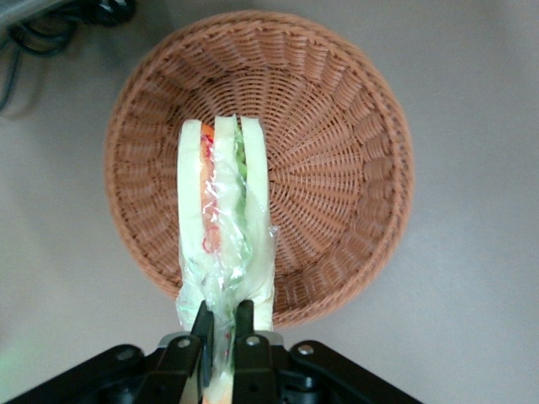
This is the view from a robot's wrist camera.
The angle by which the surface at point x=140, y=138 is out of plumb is 30 degrees.
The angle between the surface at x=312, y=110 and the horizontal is 4 degrees.
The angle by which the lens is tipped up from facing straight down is 14 degrees.
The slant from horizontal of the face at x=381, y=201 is 56 degrees.
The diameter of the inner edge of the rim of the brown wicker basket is 26.8 centimetres.
